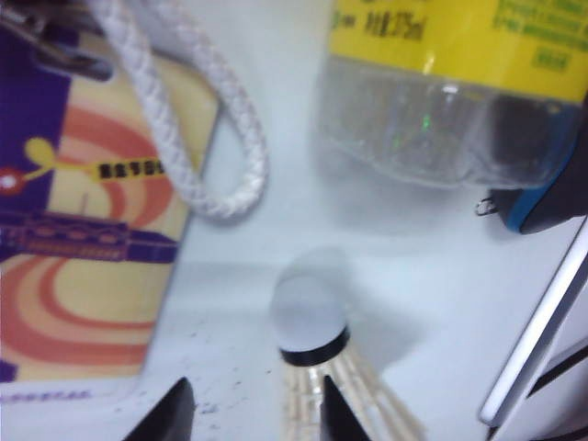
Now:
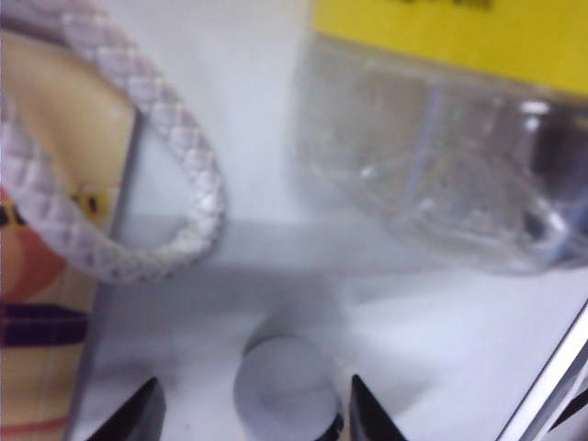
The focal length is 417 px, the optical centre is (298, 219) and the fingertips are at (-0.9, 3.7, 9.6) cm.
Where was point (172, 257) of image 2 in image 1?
[235, 201]
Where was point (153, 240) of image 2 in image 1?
[222, 191]
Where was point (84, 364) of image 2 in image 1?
[171, 281]
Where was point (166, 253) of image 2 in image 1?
[232, 199]
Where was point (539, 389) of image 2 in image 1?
[519, 353]
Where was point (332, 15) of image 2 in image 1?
[341, 42]
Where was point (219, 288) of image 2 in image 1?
[261, 234]
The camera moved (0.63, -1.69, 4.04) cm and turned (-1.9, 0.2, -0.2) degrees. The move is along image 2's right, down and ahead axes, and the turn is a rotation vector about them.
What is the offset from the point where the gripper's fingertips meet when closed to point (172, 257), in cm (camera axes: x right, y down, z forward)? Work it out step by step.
Match in image 1: (235, 201)
Lens distortion: small
Without the rotation = (235, 201) rotated by (1.9, -0.2, 0.2) degrees = (233, 187)
Parallax in y = 187 - 257 = -70 px
Pixels from centre = 187 - 219 = -32 px
Depth = (focal length * move down - pixels from centre * move ahead) / parallax = (417 * (-1.69) - (-32) * 4.04) / (-70) = (-704.73 - (-129.28)) / (-70) = -575.45 / (-70) = 8.2 cm
Right of the camera = (x - centre x) * depth / focal length = (172 - 298) * 8.2 / 417 = -2.5 cm
Down from the camera = (y - centre y) * depth / focal length = (257 - 219) * 8.2 / 417 = 0.7 cm
From the fingertips = (right, down, depth) - fingertips = (-2.5, 0.7, 8.2) - (-0.9, 3.7, 9.6) = (-1.6, -3.0, -1.4) cm
Would closing now pinch that exact spot? no
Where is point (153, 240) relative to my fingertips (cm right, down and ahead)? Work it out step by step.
Match in image 1: (222, 191)
Lens distortion: small
Without the rotation = (222, 191) rotated by (1.9, -0.2, 0.2) degrees = (220, 177)
Parallax in x = 220 - 153 = 67 px
Pixels from centre = 220 - 298 = -78 px
Depth = (focal length * move right - pixels from centre * move ahead) / parallax = (417 * 0.63 - (-78) * 4.04) / 67 = (262.71 - (-315.12)) / 67 = 577.83 / 67 = 8.6 cm
Right of the camera = (x - centre x) * depth / focal length = (153 - 298) * 8.6 / 417 = -3.0 cm
Down from the camera = (y - centre y) * depth / focal length = (240 - 219) * 8.6 / 417 = 0.4 cm
From the fingertips = (right, down, depth) - fingertips = (-3.0, 0.4, 8.6) - (-0.9, 3.7, 9.6) = (-2.1, -3.3, -1.0) cm
Would closing now pinch that exact spot? no
